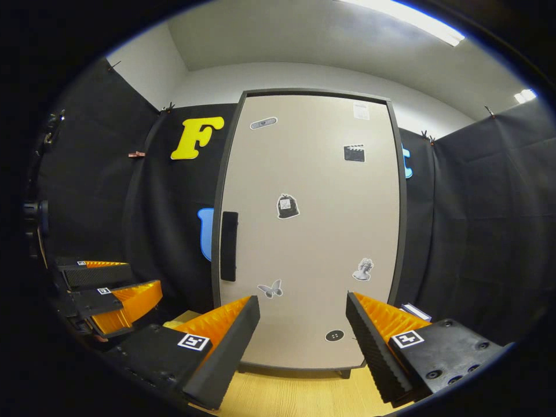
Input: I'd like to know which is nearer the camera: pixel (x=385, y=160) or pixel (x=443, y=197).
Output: pixel (x=385, y=160)
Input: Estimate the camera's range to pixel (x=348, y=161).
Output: 302 mm
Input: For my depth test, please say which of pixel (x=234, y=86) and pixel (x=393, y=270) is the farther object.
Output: pixel (x=234, y=86)
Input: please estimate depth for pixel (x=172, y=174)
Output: 848 mm
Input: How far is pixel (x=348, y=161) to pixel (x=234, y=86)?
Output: 1201 mm
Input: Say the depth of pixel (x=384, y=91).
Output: 972 mm
